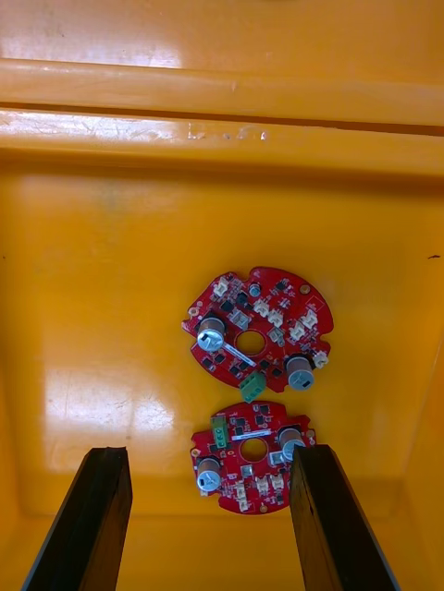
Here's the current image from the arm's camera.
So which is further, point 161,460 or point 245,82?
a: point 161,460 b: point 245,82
a: point 161,460
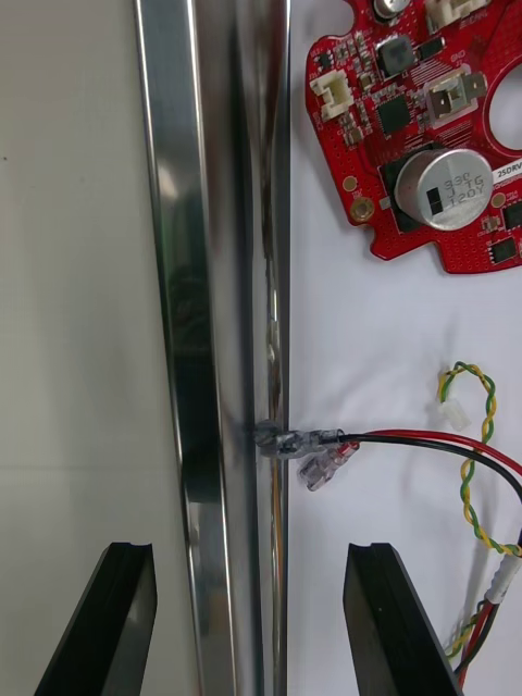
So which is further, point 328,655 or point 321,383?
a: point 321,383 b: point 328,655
b: point 328,655
